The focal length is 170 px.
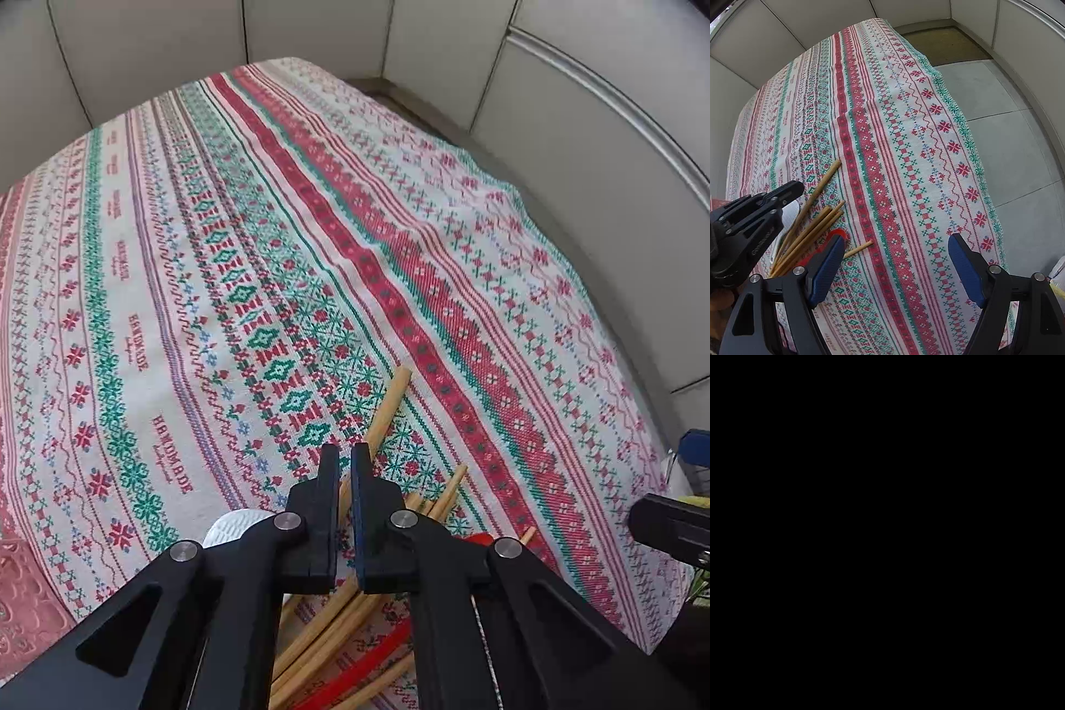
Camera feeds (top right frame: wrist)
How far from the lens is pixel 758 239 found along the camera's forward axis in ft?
0.313

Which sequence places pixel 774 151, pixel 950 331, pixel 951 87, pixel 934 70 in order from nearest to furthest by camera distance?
pixel 950 331, pixel 934 70, pixel 774 151, pixel 951 87

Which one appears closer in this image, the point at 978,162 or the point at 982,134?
the point at 978,162

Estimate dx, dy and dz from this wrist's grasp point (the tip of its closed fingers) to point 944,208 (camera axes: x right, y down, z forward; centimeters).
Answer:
(5.2, -1.5, 4.5)

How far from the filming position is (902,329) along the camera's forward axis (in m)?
0.148

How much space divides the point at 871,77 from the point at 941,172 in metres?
0.196

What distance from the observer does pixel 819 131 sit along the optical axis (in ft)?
0.779

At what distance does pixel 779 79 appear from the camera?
0.368 meters

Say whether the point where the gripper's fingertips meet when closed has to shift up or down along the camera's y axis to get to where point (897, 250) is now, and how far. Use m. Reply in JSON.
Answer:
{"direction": "down", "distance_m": 0.033}

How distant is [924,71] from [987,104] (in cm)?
43.4

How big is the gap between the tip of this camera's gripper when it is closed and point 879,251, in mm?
69

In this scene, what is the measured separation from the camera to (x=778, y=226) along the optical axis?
11.8 centimetres

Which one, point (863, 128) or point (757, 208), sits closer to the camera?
point (757, 208)

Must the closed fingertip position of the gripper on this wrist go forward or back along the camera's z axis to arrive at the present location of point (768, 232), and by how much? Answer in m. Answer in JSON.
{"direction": "back", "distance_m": 0.019}

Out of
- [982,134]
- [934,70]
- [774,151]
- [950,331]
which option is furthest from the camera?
[982,134]

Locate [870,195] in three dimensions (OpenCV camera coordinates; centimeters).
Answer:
(-2.1, 2.2, 19.8)

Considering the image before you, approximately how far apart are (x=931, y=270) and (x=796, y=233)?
0.197 metres

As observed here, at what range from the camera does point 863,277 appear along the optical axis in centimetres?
17.8

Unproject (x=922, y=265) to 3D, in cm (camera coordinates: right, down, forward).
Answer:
(3.8, 9.6, 16.4)

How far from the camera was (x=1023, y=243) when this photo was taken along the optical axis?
1.227 feet

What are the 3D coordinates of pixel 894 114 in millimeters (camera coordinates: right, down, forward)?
(8, -83, 212)

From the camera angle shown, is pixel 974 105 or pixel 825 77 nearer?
pixel 825 77

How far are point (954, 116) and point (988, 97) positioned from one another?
49.8 centimetres

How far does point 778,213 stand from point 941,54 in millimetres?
871

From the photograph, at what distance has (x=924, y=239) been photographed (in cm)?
17.0

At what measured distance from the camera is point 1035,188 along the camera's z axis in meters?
0.397

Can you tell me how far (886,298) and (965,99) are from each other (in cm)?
64.0
